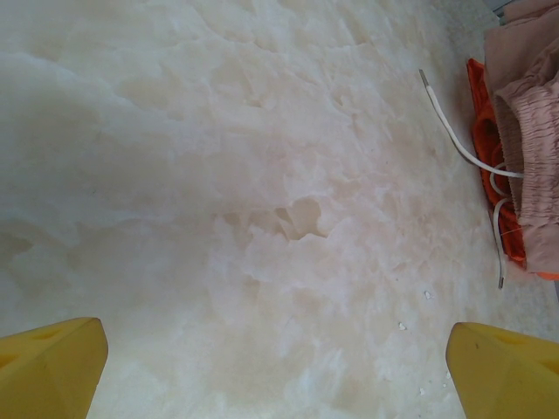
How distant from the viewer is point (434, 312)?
30.3 centimetres

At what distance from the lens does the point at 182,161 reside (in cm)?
17.3

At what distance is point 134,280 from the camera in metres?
0.147

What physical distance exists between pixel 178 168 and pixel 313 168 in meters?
0.099

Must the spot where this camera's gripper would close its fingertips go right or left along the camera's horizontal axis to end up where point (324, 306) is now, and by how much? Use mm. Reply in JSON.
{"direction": "right", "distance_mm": 31}

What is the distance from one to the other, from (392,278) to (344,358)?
0.081 meters

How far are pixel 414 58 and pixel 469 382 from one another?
0.375m

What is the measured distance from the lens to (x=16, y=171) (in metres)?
0.128

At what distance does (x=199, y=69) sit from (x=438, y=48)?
1.217 feet

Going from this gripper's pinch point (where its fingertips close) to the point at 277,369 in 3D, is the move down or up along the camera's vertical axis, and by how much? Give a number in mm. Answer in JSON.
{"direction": "down", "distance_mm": 51}

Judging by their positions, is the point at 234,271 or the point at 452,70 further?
the point at 452,70

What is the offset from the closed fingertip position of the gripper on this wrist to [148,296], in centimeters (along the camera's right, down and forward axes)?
(-5.6, 0.3, 5.6)

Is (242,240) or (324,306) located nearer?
(242,240)

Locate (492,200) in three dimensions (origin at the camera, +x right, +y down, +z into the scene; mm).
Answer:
(279, -15, 435)

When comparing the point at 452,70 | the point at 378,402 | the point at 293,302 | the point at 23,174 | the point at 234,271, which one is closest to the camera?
the point at 23,174

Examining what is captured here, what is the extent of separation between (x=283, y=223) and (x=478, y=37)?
1.838 ft

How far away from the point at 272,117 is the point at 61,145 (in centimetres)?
12.2

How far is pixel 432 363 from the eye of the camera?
286 millimetres

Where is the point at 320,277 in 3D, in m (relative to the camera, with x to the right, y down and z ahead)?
(0.030, 0.041, 0.220)

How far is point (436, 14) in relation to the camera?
44.7 centimetres

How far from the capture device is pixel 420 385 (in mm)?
269

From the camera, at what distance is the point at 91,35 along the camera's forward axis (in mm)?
155

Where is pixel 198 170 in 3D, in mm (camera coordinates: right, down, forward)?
(-39, -22, 178)

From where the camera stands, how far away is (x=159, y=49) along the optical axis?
176 millimetres

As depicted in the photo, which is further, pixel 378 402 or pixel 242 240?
pixel 378 402

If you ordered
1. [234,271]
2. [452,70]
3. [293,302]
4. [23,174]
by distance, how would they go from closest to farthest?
[23,174]
[234,271]
[293,302]
[452,70]

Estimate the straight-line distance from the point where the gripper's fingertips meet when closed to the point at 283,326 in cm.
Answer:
10.5
